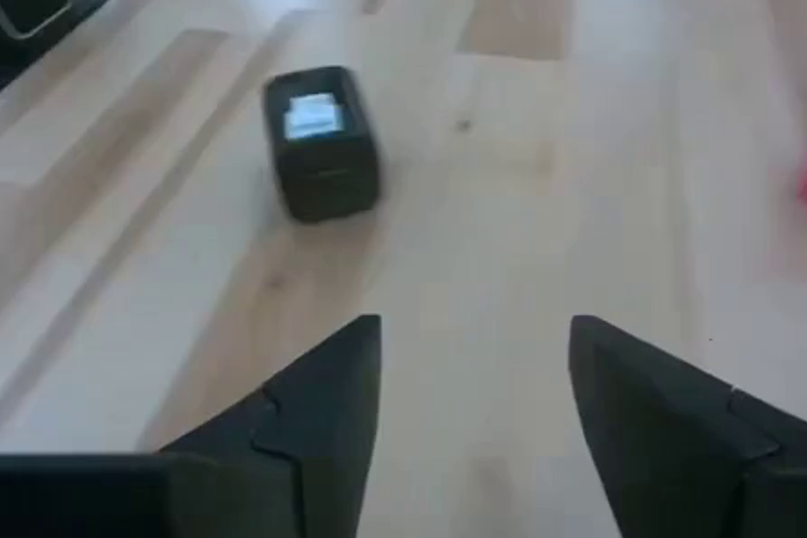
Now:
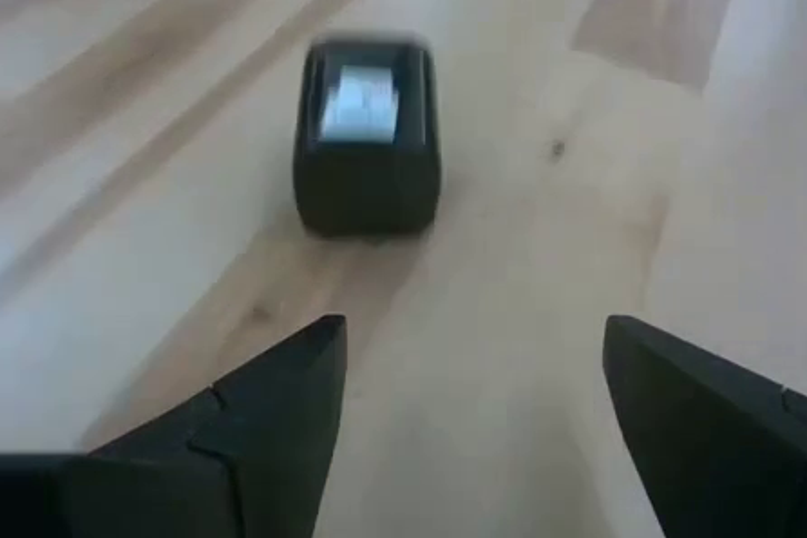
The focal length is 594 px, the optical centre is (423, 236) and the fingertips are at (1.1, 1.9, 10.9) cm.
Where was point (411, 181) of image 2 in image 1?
[361, 162]
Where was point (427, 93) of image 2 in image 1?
[358, 101]
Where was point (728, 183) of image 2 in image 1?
[593, 124]
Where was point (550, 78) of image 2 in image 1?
[447, 77]
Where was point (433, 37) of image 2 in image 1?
[351, 65]
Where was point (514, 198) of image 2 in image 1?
[440, 167]
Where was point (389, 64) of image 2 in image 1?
[326, 89]
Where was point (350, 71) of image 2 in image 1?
[297, 99]
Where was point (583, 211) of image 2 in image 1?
[492, 164]
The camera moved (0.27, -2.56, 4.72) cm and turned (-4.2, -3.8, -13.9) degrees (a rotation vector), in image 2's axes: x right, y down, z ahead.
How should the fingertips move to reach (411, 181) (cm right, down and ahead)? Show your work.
Match in image 1: (361, 162)
Lens distortion: small
Without the rotation = (361, 162) rotated by (4.2, 3.8, 13.9) degrees = (425, 110)
Parallax in y = 110 - 181 = -71 px
Pixels from centre = 110 - 236 = -126 px
Depth = (focal length * move down - pixels from centre * move ahead) / parallax = (594 * (-2.56) - (-126) * 4.72) / (-71) = (-1520.64 - (-594.72)) / (-71) = -925.92 / (-71) = 13.0 cm
Right of the camera = (x - centre x) * depth / focal length = (411 - 423) * 13.0 / 594 = -0.3 cm
Down from the camera = (y - centre y) * depth / focal length = (181 - 236) * 13.0 / 594 = -1.2 cm
Offset = (right, down, depth) - fingertips = (-0.3, -1.2, 13.0) - (1.1, 1.9, 10.9) = (-1.4, -3.1, 2.1) cm
Would the fingertips close on that exact spot? no
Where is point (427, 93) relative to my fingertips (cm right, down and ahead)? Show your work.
Match in image 1: (358, 101)
Lens distortion: small
Without the rotation = (358, 101) rotated by (4.2, 3.8, 13.9) degrees = (437, 48)
Parallax in y = 48 - 93 = -45 px
Pixels from centre = 48 - 236 = -188 px
Depth = (focal length * move down - pixels from centre * move ahead) / parallax = (594 * (-2.56) - (-188) * 4.72) / (-45) = (-1520.64 - (-887.36)) / (-45) = -633.28 / (-45) = 14.1 cm
Right of the camera = (x - centre x) * depth / focal length = (427 - 423) * 14.1 / 594 = 0.1 cm
Down from the camera = (y - centre y) * depth / focal length = (93 - 236) * 14.1 / 594 = -3.4 cm
Offset = (right, down, depth) - fingertips = (0.1, -3.4, 14.1) - (1.1, 1.9, 10.9) = (-1.0, -5.3, 3.2) cm
Would the fingertips close on that exact spot? no
